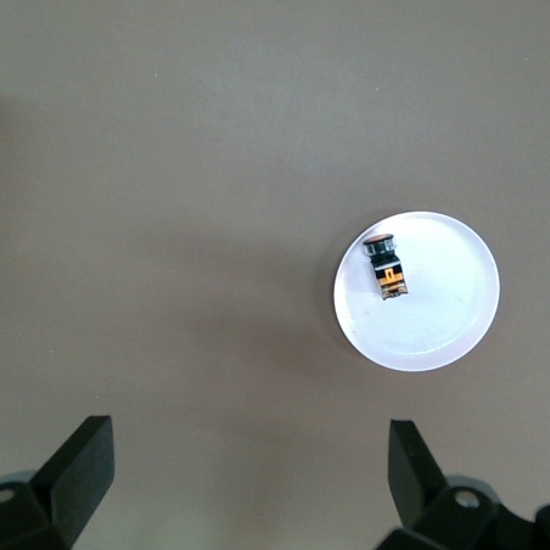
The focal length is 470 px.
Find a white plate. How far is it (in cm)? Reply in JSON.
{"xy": [422, 330], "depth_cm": 55.6}
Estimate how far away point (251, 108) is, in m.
0.523
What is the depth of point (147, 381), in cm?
58.4
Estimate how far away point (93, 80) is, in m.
0.522
